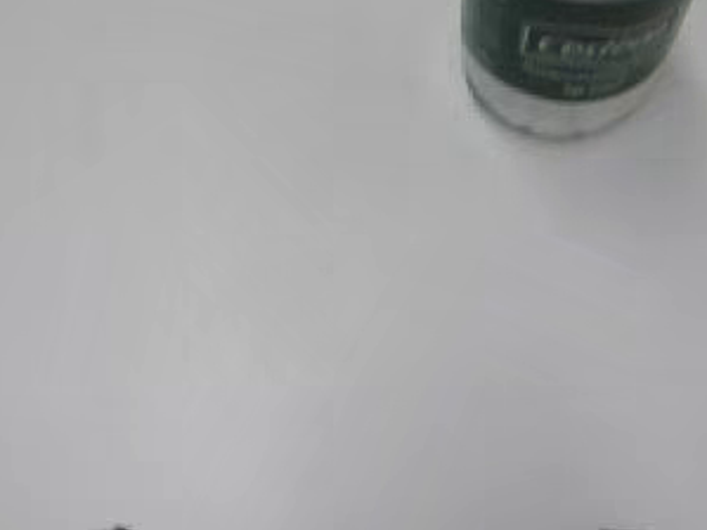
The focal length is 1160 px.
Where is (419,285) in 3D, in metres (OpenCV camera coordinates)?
(0.020, 0.006, 0.344)

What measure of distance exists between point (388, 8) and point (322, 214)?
0.07 m

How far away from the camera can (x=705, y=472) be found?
0.32m

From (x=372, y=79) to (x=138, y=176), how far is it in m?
0.08

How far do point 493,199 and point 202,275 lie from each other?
9.1 cm

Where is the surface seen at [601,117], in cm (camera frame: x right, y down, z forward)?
(7.3, -4.4, 34.8)

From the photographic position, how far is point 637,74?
0.33m

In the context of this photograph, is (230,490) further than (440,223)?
No

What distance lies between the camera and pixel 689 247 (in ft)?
1.14

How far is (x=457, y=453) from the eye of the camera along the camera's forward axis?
325mm

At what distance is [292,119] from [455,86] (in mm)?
52

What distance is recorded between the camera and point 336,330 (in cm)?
33.9

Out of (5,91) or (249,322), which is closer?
(249,322)

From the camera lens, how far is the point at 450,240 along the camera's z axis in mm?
349

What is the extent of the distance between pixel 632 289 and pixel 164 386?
5.48 inches

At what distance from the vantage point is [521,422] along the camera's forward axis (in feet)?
1.08

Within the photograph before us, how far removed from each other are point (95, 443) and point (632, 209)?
0.565ft

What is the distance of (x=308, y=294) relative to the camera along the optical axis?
34.3cm

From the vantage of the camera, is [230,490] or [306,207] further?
[306,207]

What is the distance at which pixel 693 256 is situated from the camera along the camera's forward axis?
0.34 m

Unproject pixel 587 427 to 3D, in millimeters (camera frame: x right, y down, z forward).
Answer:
(66, 46, 327)
